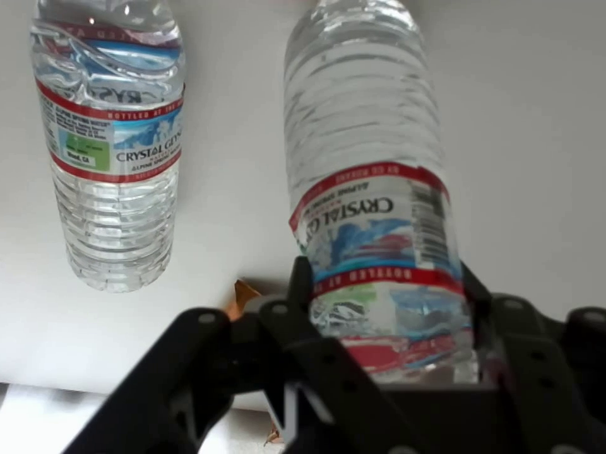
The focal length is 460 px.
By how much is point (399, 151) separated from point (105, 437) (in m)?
0.121

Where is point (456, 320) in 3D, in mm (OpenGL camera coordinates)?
(45, -27, -136)

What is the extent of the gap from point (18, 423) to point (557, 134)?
60.1 cm

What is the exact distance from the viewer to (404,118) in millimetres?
165

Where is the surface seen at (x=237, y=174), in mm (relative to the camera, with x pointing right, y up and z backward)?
(-43, 34, -298)

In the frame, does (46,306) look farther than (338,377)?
Yes

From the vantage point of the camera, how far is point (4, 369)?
19.94 inches

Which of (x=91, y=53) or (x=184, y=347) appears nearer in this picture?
(x=184, y=347)

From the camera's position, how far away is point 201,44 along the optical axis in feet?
0.768

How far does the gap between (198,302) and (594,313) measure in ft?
1.100

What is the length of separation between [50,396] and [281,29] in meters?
0.510

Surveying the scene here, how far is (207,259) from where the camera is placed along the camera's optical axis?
0.362 metres

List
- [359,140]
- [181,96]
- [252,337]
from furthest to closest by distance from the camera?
[181,96] → [359,140] → [252,337]

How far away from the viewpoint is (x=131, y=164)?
20.3cm

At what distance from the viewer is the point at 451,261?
5.78 inches

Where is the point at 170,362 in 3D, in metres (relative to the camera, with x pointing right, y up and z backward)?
(-0.029, -0.030, -0.100)

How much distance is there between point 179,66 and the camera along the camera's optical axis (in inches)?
7.94

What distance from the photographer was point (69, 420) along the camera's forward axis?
0.526 metres

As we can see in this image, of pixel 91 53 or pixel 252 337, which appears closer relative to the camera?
pixel 252 337

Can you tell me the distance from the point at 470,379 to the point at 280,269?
249mm

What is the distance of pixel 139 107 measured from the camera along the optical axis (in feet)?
0.613

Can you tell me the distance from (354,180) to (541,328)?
6.9 centimetres

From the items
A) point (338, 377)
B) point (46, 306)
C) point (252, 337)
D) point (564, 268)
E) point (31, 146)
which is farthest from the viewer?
point (46, 306)
